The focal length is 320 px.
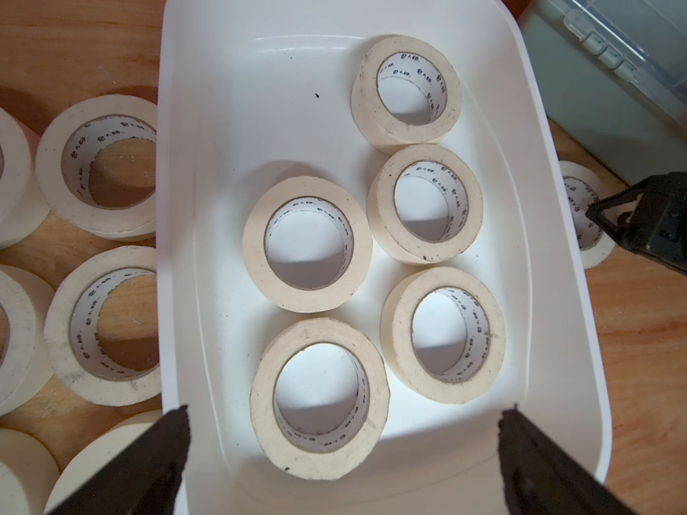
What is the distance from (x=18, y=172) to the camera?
9.67 inches

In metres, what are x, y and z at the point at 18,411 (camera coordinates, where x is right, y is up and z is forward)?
(-0.257, -0.114, 0.252)

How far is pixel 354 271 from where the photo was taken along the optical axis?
0.29m

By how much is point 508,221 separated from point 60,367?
0.41 meters

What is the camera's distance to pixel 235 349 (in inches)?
11.32

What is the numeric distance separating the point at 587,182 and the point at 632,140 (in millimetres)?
53

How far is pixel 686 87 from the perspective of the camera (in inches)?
11.75

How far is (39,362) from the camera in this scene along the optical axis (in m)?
0.24

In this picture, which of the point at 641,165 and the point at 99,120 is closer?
the point at 99,120

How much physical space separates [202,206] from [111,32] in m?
0.20

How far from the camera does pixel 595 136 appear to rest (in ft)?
1.20

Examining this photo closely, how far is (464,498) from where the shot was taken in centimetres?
28.2

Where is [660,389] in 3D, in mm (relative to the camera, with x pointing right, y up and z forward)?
(366, -142, 378)

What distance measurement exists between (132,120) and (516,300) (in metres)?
0.40

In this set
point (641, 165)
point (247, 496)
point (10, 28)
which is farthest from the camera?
point (641, 165)

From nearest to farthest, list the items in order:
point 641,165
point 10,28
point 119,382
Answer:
point 119,382
point 10,28
point 641,165

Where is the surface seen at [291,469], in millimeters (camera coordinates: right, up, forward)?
(-40, -152, 250)

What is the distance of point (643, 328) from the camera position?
38.6 cm

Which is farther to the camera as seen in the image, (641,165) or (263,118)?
(641,165)

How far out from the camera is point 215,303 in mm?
287

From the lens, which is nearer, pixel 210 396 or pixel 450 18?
pixel 210 396

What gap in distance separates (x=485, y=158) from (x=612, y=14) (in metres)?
0.15

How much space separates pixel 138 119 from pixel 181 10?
0.301 feet
